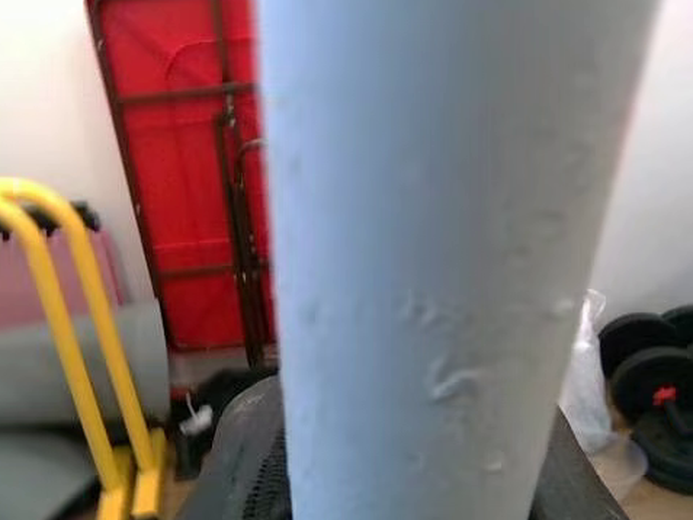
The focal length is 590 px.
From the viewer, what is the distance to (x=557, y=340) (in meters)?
0.056

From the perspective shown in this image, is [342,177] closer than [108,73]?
Yes

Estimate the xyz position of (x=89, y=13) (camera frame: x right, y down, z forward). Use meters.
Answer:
(-0.481, -0.461, 1.080)

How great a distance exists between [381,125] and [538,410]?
3.3cm

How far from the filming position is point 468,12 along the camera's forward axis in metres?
0.043

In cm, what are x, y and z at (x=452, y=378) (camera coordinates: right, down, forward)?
(1.0, 1.1, 5.4)

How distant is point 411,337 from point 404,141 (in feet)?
0.056

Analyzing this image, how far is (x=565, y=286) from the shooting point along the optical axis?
0.053m

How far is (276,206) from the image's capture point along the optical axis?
0.056 metres

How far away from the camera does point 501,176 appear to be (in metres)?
0.047

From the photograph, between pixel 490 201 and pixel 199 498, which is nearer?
pixel 490 201

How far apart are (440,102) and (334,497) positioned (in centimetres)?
4.2

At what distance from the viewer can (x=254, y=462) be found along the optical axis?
7.2 centimetres

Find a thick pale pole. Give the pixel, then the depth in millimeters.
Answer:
(459, 252), 49 millimeters

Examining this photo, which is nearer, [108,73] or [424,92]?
[424,92]

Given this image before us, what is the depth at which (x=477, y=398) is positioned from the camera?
56 millimetres

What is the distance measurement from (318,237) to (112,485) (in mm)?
1279

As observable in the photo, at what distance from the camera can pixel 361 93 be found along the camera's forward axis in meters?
0.048
